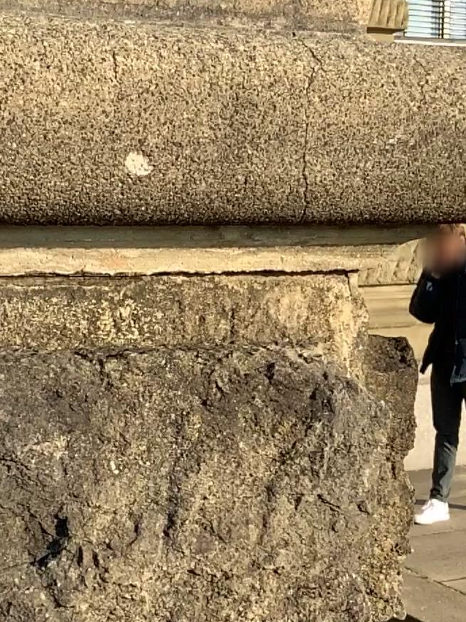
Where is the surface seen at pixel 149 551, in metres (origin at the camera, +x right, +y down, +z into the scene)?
(-0.07, 0.19, 0.90)

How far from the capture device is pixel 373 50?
916mm

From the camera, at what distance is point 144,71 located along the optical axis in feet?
2.70

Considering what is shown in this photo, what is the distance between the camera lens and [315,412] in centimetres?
96

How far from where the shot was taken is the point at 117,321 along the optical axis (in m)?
0.96

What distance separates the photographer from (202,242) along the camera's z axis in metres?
1.02

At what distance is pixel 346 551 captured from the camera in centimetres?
99

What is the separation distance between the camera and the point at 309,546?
0.97 meters

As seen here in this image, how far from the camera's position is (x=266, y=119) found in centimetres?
87

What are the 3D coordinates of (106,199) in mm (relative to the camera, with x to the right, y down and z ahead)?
(-93, -82, 840)

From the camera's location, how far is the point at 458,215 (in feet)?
3.17
